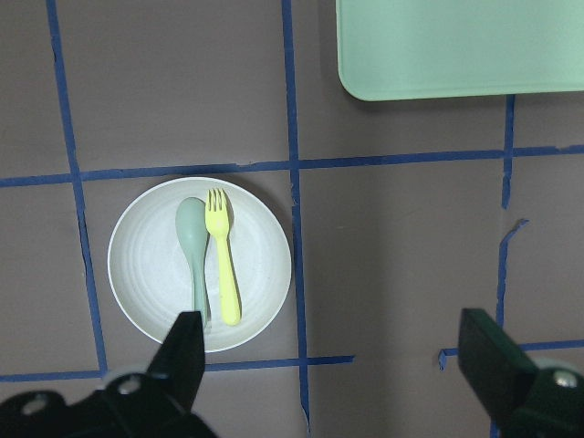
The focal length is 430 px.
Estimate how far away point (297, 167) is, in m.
0.47
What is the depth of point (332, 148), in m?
0.46
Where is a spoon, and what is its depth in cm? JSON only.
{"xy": [192, 230], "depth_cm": 46.1}
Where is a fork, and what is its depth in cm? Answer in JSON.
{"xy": [215, 212], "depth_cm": 45.5}
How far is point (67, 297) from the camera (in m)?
0.49
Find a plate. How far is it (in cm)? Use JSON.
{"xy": [149, 273], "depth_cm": 48.3}
